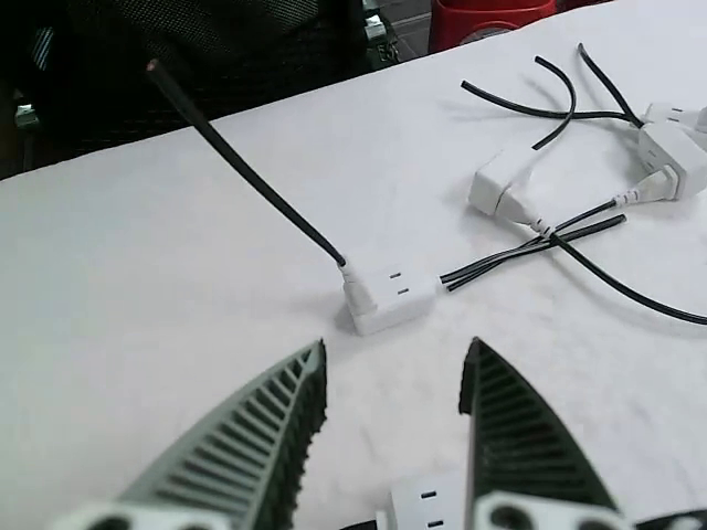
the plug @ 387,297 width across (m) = 0.04
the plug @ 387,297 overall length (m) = 0.05
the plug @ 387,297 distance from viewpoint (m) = 0.29
